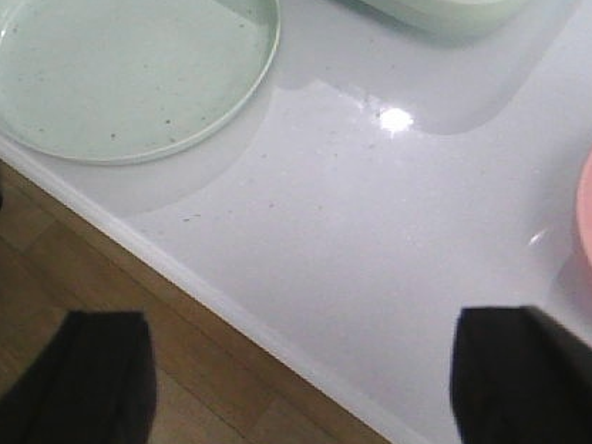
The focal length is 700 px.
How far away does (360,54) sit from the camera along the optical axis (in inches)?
16.39

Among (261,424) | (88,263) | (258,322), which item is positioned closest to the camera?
(258,322)

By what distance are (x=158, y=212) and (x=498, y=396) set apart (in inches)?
11.83

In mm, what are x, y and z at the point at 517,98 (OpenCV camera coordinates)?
(127, -71, 401)

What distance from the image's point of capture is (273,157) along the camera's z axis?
0.388 metres

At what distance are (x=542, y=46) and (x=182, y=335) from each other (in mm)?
853

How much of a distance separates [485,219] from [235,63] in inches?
6.65

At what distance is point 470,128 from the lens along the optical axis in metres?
0.394

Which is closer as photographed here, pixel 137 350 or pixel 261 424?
pixel 137 350

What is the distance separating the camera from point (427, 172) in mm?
382

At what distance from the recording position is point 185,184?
38.2cm

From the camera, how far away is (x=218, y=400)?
3.611ft

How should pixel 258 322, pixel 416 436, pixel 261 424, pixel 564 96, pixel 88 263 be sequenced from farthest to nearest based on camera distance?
pixel 88 263 > pixel 261 424 > pixel 564 96 > pixel 258 322 > pixel 416 436

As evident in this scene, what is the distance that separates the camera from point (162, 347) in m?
1.141

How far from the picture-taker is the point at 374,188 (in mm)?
379

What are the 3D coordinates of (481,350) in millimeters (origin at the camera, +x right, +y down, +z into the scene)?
(26, 18, 102)

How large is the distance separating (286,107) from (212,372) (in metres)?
0.789

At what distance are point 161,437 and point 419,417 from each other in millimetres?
829

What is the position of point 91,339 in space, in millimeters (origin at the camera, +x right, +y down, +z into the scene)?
(-29, 17, 102)

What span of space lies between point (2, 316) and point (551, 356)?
1209mm

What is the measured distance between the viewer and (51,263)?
1216 mm

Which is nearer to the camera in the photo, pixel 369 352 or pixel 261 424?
pixel 369 352

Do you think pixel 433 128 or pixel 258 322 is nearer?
pixel 258 322
